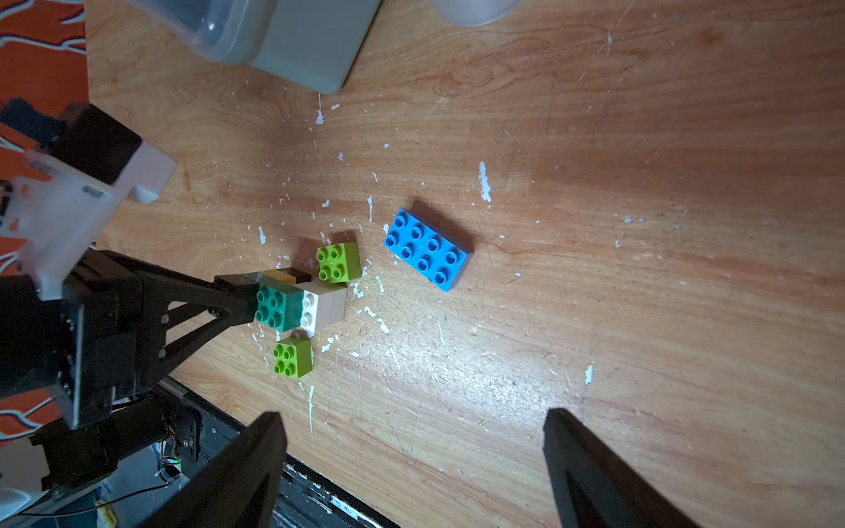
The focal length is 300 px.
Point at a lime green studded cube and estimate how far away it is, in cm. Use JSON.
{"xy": [339, 261], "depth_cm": 26.2}
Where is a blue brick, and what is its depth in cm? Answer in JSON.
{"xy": [415, 243], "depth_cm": 22.4}
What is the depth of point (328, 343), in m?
0.302
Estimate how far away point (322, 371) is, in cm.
30.8
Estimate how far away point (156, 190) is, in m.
0.183
